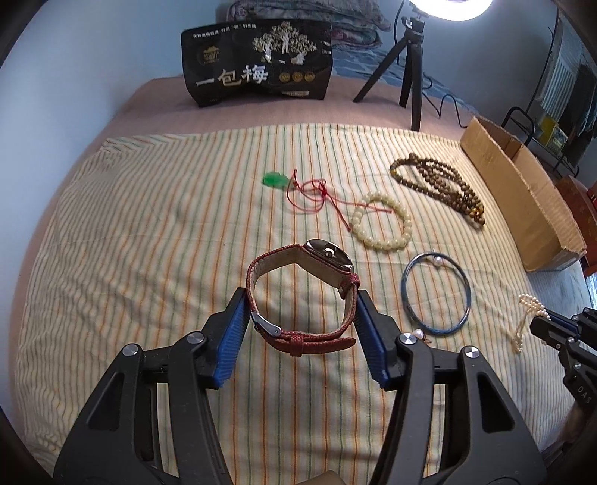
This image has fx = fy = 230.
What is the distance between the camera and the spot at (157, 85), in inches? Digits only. 14.0
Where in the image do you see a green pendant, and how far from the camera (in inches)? (275, 180), 8.1 inches
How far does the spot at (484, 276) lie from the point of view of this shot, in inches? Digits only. 6.4
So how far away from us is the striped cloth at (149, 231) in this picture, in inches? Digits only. 6.5
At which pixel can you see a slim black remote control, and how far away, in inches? Not in this picture
